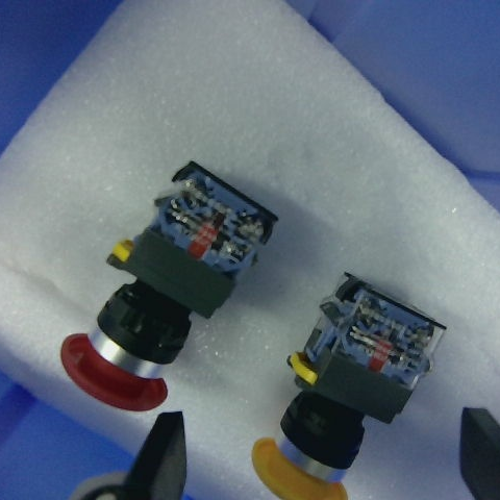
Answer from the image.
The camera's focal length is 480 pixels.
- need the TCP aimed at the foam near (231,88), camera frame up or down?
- Go up to aim at the foam near (231,88).
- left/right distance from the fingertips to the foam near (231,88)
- Estimate: 3.1 cm left.
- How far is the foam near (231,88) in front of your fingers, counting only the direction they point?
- About 2.5 cm, forward only.
